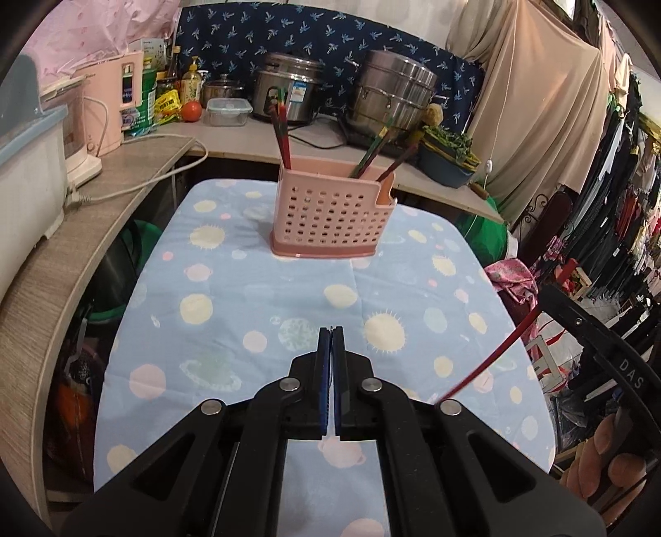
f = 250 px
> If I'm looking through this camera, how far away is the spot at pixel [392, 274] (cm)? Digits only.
42.8
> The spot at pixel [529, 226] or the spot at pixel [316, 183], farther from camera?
spot at pixel [529, 226]
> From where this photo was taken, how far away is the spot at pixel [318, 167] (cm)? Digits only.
36.6
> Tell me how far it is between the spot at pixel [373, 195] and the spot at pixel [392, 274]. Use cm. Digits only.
14.5
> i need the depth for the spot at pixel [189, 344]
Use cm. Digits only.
25.6
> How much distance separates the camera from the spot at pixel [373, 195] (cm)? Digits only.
35.3
